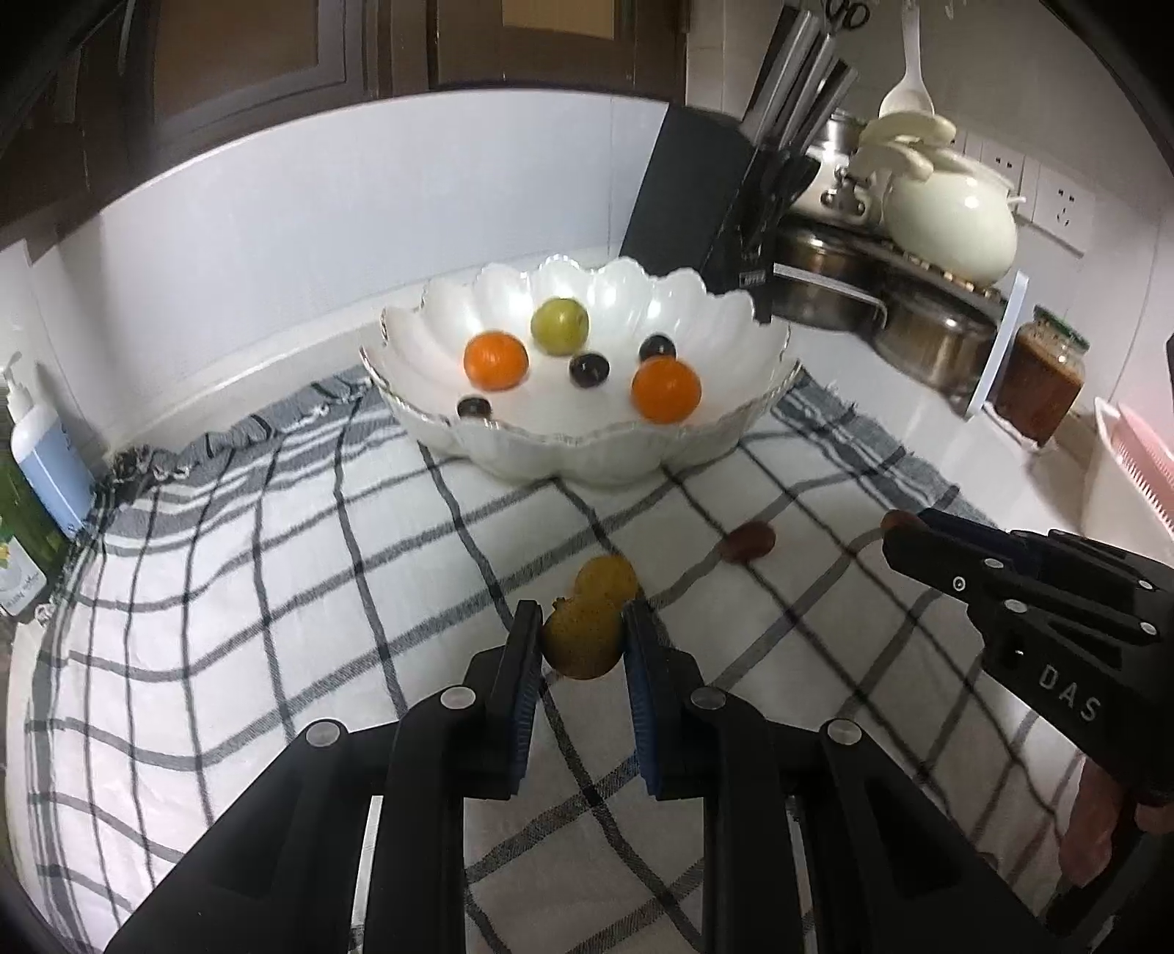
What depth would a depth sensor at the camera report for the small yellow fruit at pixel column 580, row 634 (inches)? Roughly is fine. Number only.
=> 4
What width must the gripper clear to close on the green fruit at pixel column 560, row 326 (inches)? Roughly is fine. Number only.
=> 2
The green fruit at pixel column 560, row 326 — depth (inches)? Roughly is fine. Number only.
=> 13
